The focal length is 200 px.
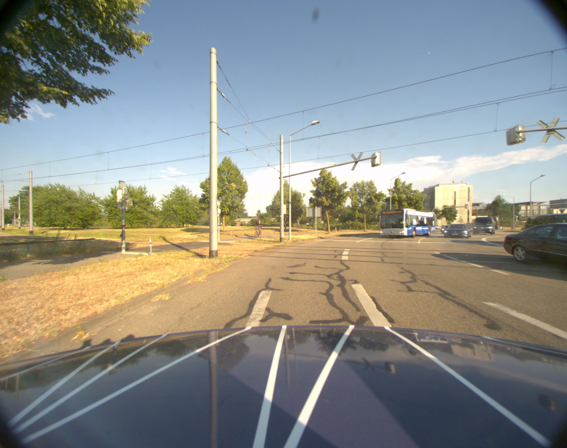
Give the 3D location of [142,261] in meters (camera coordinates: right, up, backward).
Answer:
(-6.00, -1.50, -8.42)

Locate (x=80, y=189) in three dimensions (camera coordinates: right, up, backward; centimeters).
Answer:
(-4051, 738, -3958)

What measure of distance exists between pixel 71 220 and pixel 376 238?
5081 centimetres

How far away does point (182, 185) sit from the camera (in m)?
46.9

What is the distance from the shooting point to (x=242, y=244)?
51.8ft

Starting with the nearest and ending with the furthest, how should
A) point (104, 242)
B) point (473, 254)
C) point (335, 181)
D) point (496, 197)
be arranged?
point (473, 254) < point (104, 242) < point (335, 181) < point (496, 197)

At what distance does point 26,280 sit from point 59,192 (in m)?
43.0

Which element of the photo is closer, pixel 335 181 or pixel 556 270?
pixel 556 270

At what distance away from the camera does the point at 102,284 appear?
525 cm

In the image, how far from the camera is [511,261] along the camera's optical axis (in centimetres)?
767

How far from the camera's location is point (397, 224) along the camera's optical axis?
74.3 feet

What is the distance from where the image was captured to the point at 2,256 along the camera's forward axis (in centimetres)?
970

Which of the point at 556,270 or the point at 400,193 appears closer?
the point at 556,270

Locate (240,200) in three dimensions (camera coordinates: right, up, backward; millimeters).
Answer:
(-5350, 3096, -24098)

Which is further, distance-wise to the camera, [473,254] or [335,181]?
[335,181]

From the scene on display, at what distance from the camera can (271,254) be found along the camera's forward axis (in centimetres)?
1089

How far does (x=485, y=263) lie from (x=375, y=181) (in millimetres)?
27886

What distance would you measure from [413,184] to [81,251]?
144 feet

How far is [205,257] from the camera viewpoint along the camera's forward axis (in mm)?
10057

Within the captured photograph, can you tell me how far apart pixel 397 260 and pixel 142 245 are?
18150 mm

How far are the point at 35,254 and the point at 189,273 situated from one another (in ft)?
28.8

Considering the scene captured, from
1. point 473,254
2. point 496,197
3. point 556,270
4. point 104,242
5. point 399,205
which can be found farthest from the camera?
point 496,197

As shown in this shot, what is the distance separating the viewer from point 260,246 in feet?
48.0
